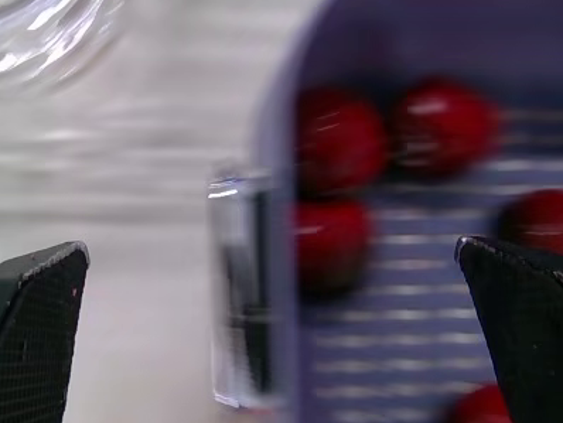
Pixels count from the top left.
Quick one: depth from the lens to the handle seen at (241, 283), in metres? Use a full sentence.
From the lens, the handle seen at (241, 283) is about 0.098 m away.
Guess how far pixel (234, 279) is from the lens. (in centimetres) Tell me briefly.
The camera is separated from pixel (234, 279) by 9.8 cm.
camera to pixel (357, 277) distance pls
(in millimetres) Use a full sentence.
The estimated depth of pixel (357, 277) from the camera is 160 mm.
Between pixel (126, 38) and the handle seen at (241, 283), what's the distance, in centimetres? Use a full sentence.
Between pixel (126, 38) and the handle seen at (241, 283), the distance is 9.1 cm.
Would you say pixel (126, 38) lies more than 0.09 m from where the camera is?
yes
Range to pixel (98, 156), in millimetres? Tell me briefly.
Measured from the camera, pixel (98, 156) is 153 mm away.
